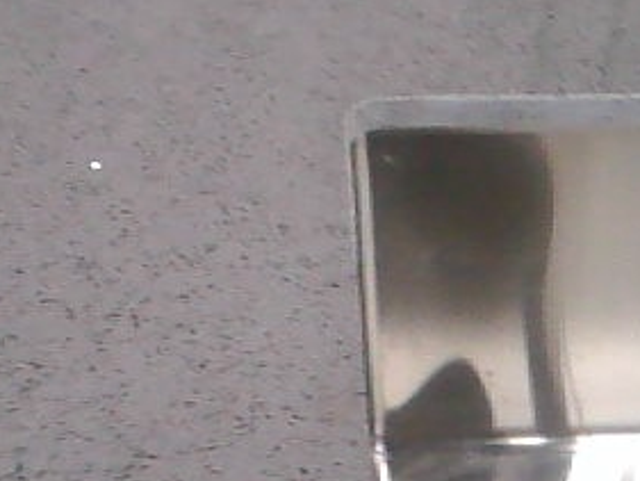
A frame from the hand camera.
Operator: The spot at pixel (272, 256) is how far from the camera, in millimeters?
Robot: 378 mm.
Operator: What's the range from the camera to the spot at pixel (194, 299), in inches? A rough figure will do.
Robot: 14 in.
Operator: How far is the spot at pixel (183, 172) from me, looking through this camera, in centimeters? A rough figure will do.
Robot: 41 cm.
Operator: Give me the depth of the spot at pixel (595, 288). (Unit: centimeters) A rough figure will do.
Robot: 51 cm.
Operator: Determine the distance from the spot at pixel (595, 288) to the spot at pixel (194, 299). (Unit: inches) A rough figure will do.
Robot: 9 in.
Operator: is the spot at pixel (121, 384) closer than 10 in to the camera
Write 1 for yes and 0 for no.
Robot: 0
